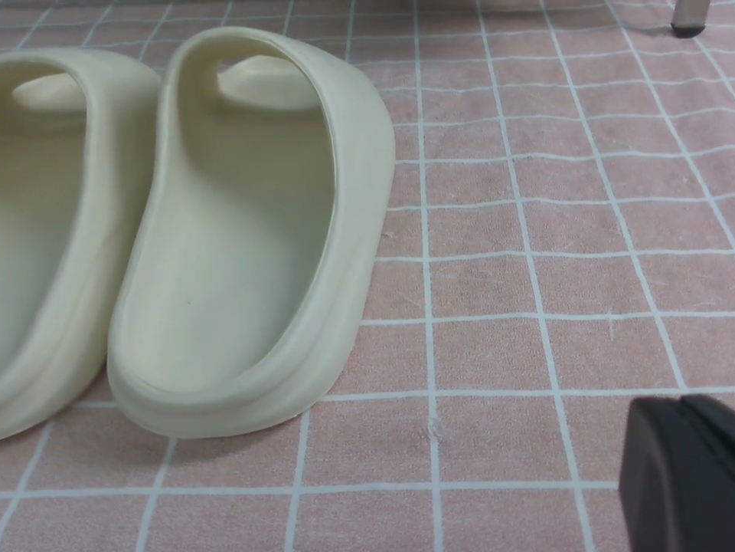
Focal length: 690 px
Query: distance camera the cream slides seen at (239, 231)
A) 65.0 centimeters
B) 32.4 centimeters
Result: B)
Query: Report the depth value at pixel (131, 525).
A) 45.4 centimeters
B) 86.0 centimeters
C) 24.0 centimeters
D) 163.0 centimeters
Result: C)
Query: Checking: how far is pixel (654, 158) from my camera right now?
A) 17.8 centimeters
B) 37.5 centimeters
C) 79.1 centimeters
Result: B)
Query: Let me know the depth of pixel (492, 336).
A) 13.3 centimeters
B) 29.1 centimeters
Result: B)
